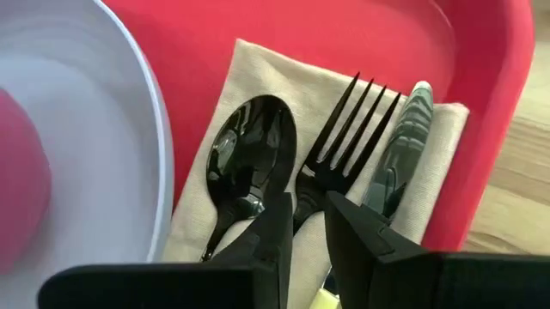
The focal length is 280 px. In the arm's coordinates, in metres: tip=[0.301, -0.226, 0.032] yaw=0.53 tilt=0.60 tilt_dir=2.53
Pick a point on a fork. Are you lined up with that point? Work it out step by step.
Fork: pixel (321, 178)
Spot straight below the gripper: (317, 203)
Offset right in the image ≈ 0.003 m
Offset up in the image ≈ 0.011 m
Image right, in the arm's axes = (cos(yaw), sin(yaw)) = (cos(0.53), sin(0.53)) = (0.863, 0.506)
Image up, in the arm's axes = (-sin(yaw), cos(yaw)) = (-0.506, 0.863)
Move = offset right × image right + offset up × image up = 0.003 × (0.863, 0.506) + 0.011 × (-0.506, 0.863) = (-0.003, 0.011) m
Goal = tip + move = (0.301, -0.226) + (-0.003, 0.011) = (0.298, -0.215) m
Distance to move = √((-0.003)² + 0.011²) = 0.011 m
Lined up (within 0.02 m)? 0.011 < 0.02, so yes
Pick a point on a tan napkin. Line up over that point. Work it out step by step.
Tan napkin: pixel (308, 86)
Spot straight below the gripper: (317, 203)
Offset right in the image ≈ -0.003 m
Offset up in the image ≈ 0.058 m
Image right, in the arm's axes = (cos(yaw), sin(yaw)) = (cos(0.53), sin(0.53)) = (0.863, 0.506)
Image up, in the arm's axes = (-sin(yaw), cos(yaw)) = (-0.506, 0.863)
Move = offset right × image right + offset up × image up = -0.003 × (0.863, 0.506) + 0.058 × (-0.506, 0.863) = (-0.032, 0.049) m
Goal = tip + move = (0.301, -0.226) + (-0.032, 0.049) = (0.269, -0.177) m
Distance to move = √((-0.032)² + 0.049²) = 0.059 m
Lined up already (within 0.02 m)? 0.059 ≥ 0.02, so no
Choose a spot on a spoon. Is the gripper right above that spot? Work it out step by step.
Spoon: pixel (253, 153)
Spot straight below the gripper: (317, 203)
Offset right in the image ≈ -0.027 m
Offset up in the image ≈ 0.023 m
Image right, in the arm's axes = (cos(yaw), sin(yaw)) = (cos(0.53), sin(0.53)) = (0.863, 0.506)
Image up, in the arm's axes = (-sin(yaw), cos(yaw)) = (-0.506, 0.863)
Move = offset right × image right + offset up × image up = -0.027 × (0.863, 0.506) + 0.023 × (-0.506, 0.863) = (-0.035, 0.006) m
Goal = tip + move = (0.301, -0.226) + (-0.035, 0.006) = (0.266, -0.220) m
Distance to move = √((-0.035)² + 0.006²) = 0.036 m
Lined up (within 0.02 m)? 0.036 ≥ 0.02, so no
